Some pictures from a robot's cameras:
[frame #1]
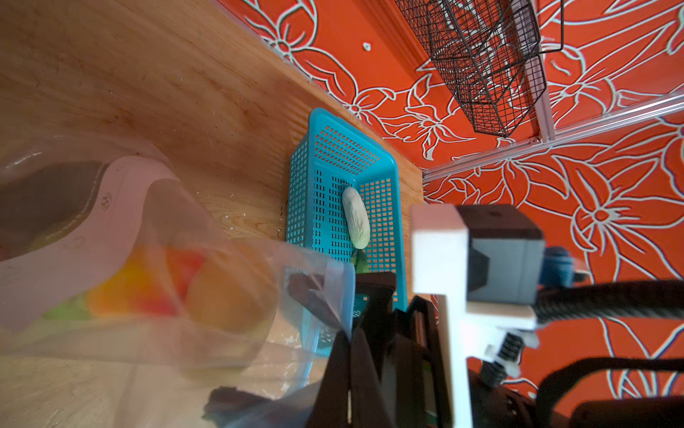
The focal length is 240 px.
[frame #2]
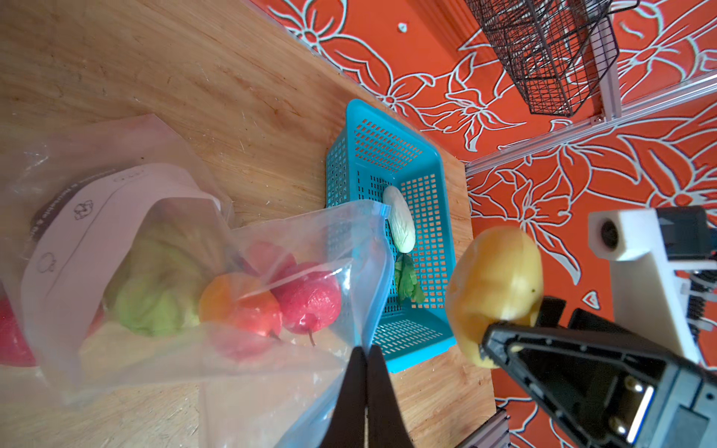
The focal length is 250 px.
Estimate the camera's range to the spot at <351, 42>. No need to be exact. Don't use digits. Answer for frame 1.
fifty centimetres

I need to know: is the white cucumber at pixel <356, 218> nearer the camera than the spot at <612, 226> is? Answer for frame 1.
yes

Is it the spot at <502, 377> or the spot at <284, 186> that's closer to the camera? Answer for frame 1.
the spot at <502, 377>

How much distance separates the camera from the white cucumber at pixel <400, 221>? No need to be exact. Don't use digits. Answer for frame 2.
fifty centimetres

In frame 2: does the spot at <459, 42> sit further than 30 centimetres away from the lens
yes

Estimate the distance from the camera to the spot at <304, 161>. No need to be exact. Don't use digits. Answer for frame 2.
forty-one centimetres

